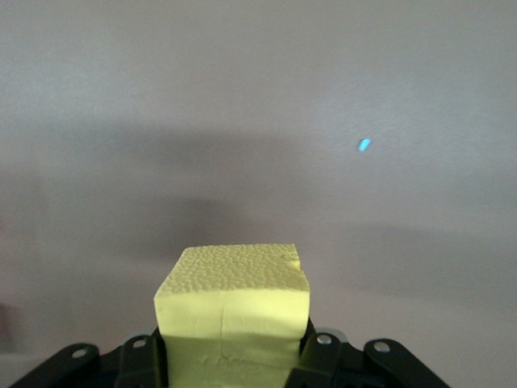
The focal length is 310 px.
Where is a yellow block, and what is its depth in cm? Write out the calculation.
Location: (232, 302)
Endpoints: (157, 316), (308, 316)
Size in pixels = 308 − 157 = 151 px
Actual size ≈ 5.6 cm
Distance from the camera = focal length × actual size ÷ size in pixels = 310 × 5.6 ÷ 151 = 11.5 cm
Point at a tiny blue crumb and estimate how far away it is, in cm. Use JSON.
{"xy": [365, 143], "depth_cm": 29.3}
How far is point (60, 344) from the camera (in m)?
0.368
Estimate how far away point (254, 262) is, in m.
0.140
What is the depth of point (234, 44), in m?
0.289
